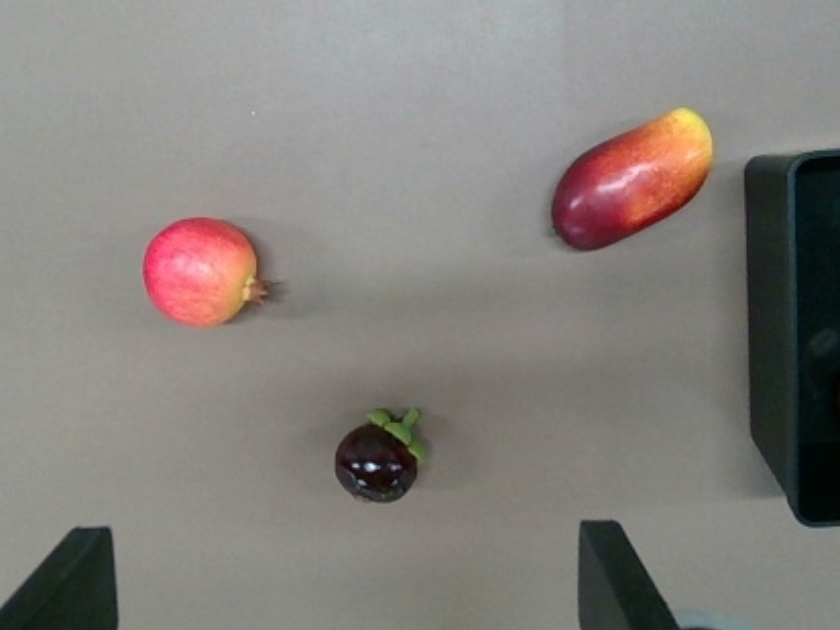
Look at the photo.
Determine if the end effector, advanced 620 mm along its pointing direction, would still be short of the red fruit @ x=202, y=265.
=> no
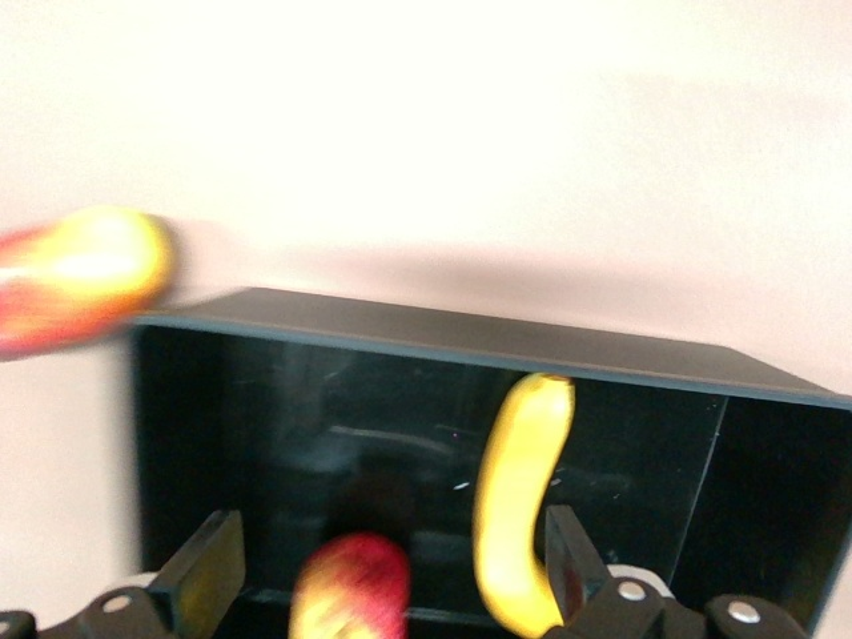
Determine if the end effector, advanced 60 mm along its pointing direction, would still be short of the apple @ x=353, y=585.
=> yes
